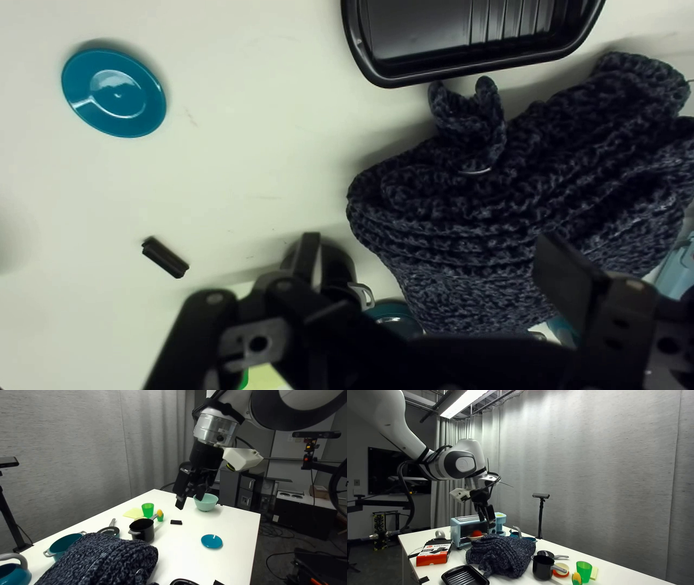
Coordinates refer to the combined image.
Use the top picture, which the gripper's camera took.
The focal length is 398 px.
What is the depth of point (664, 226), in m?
0.400
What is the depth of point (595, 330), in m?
0.090
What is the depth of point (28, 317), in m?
0.603
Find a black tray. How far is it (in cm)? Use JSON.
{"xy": [416, 31], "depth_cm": 41.0}
